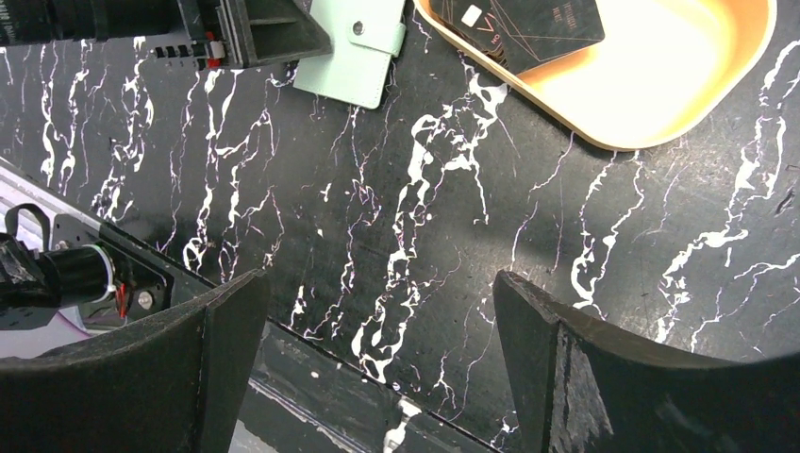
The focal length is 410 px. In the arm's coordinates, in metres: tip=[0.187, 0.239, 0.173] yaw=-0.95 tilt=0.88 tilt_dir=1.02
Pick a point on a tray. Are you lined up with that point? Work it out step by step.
Tray: pixel (634, 89)
Going straight down, the gripper lands at: (481, 238)
Offset right in the image ≈ 0.093 m
Offset up in the image ≈ 0.094 m
Image right, in the arm's axes = (cos(yaw), sin(yaw)) = (cos(-0.95), sin(-0.95)) = (0.582, -0.813)
Image up, in the arm's axes = (-sin(yaw), cos(yaw)) = (0.813, 0.582)
Move = offset right · image right + offset up · image up = 0.093 · (0.582, -0.813) + 0.094 · (0.813, 0.582) = (0.131, -0.021) m
Goal = tip + move = (0.187, 0.239) + (0.131, -0.021) = (0.318, 0.218) m
Distance to move = √(0.131² + (-0.021)²) = 0.133 m
Lined up (within 0.02 m)? 0.133 ≥ 0.02, so no
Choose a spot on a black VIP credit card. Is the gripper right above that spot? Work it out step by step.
Black VIP credit card: pixel (548, 28)
Going straight down, the gripper lands at: (481, 238)
Offset right in the image ≈ 0.046 m
Offset up in the image ≈ 0.127 m
Image right, in the arm's axes = (cos(yaw), sin(yaw)) = (cos(-0.95), sin(-0.95)) = (0.582, -0.813)
Image up, in the arm's axes = (-sin(yaw), cos(yaw)) = (0.813, 0.582)
Move = offset right · image right + offset up · image up = 0.046 · (0.582, -0.813) + 0.127 · (0.813, 0.582) = (0.130, 0.037) m
Goal = tip + move = (0.187, 0.239) + (0.130, 0.037) = (0.317, 0.276) m
Distance to move = √(0.130² + 0.037²) = 0.135 m
Lined up (within 0.02 m)? 0.135 ≥ 0.02, so no
